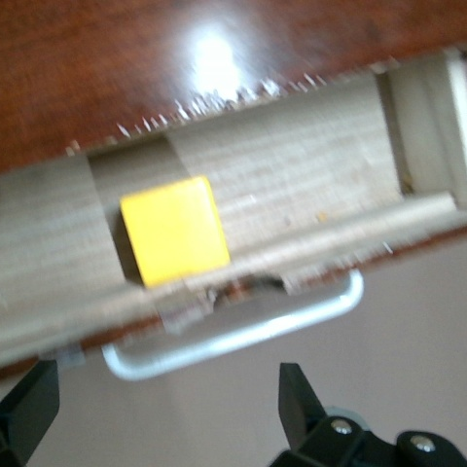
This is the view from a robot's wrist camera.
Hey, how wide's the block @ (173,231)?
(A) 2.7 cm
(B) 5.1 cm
B
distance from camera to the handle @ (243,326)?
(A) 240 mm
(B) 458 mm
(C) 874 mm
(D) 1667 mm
A
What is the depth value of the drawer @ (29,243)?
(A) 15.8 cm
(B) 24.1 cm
B
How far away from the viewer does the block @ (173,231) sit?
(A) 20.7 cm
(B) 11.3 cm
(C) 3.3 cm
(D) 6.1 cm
A
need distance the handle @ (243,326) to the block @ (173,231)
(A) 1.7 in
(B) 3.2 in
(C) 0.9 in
B
